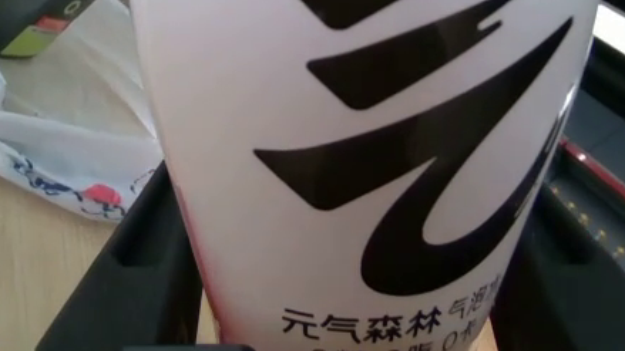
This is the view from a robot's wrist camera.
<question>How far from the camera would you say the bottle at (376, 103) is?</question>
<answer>approx. 55 millimeters</answer>
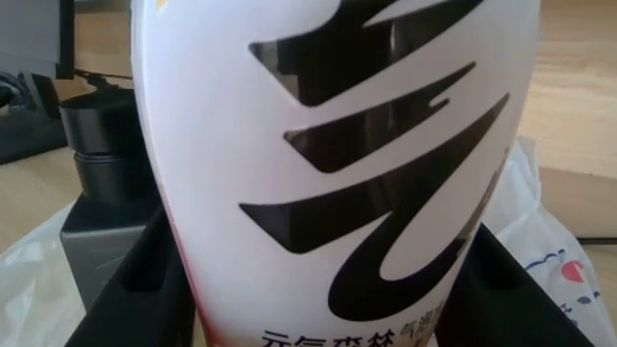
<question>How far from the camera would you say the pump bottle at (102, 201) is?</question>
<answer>approx. 126 millimeters</answer>
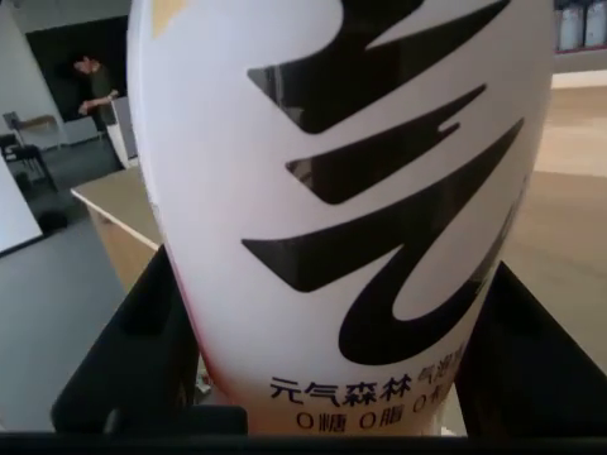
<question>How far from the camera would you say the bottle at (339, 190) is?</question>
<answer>approx. 55 millimeters</answer>
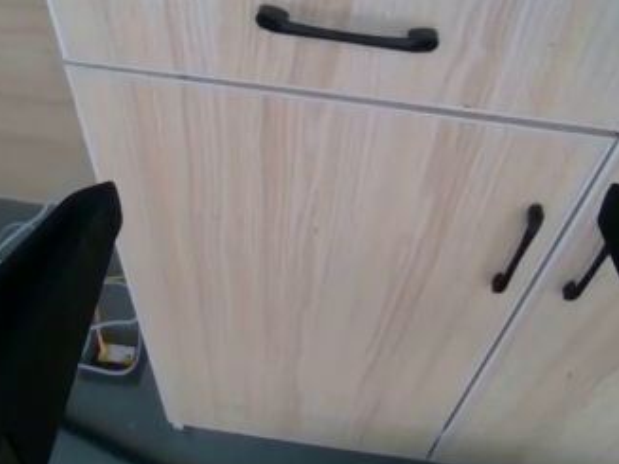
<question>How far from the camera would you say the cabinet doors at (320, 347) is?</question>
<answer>approx. 818 millimeters</answer>
